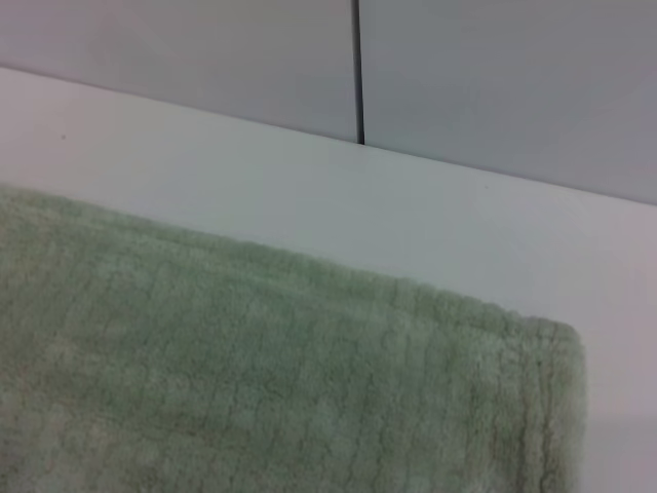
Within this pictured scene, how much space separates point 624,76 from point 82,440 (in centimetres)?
23.6

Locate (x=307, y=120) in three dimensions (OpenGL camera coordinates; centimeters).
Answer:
(-1.4, 6.4, -31.1)

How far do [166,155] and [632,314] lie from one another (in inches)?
8.75

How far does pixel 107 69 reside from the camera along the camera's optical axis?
336 mm

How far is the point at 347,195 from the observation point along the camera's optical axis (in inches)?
11.36

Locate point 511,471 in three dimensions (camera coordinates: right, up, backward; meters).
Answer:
(0.057, -0.073, -0.204)

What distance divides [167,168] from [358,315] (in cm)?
12.8

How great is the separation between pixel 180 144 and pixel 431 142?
0.126m

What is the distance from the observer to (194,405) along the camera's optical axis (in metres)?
0.222

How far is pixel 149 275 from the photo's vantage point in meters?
0.258

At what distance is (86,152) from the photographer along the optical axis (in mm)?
315

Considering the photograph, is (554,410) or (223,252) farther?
(223,252)

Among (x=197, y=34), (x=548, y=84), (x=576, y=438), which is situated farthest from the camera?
(x=197, y=34)

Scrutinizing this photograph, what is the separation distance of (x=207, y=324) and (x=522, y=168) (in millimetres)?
157

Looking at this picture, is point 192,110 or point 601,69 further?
point 192,110

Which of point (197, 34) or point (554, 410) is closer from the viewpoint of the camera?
point (554, 410)

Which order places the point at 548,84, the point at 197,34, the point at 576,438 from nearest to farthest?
the point at 576,438, the point at 548,84, the point at 197,34

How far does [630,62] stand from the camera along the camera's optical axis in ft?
0.758

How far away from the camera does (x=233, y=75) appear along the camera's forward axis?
30.8 centimetres

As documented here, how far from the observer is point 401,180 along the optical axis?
293 millimetres

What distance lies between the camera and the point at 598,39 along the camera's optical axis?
230mm

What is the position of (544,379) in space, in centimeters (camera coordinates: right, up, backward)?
(7.4, -4.7, -22.1)

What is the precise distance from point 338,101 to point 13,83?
0.196 metres
